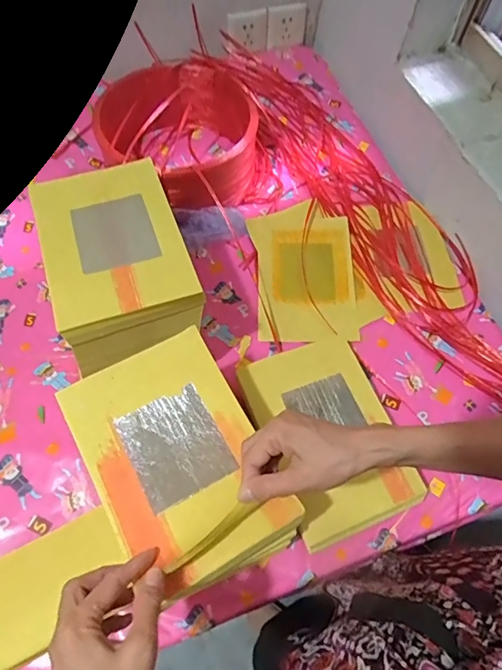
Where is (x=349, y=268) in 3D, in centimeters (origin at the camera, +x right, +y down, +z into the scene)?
(16.5, -11.2, 75.7)

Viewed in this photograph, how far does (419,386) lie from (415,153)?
44.9cm

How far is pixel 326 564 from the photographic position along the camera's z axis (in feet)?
1.827

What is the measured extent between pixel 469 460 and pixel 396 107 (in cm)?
73.1

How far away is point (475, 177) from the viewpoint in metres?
0.702

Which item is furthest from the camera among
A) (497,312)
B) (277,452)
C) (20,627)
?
(497,312)

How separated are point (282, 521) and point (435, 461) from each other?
0.149 metres

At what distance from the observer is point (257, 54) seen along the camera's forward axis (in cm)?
102.4

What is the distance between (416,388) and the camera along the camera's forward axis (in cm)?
66.4

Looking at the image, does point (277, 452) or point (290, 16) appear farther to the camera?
point (290, 16)

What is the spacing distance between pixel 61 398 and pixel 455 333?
0.565m

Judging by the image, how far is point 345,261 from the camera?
2.495 ft

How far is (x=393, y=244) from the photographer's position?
0.773 metres

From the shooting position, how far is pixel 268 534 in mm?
420

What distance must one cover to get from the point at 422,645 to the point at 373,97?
0.913 meters

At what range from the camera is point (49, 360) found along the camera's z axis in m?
0.670

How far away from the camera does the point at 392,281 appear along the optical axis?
73.6 cm

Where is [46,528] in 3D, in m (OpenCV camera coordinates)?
(-0.255, 0.241, 0.564)

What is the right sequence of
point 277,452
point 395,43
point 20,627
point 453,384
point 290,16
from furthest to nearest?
1. point 290,16
2. point 395,43
3. point 453,384
4. point 20,627
5. point 277,452

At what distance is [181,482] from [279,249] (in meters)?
0.449

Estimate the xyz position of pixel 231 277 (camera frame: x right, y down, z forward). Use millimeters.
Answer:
(-32, -95, 749)

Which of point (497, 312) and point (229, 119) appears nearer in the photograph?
point (497, 312)

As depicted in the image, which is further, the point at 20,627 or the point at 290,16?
the point at 290,16
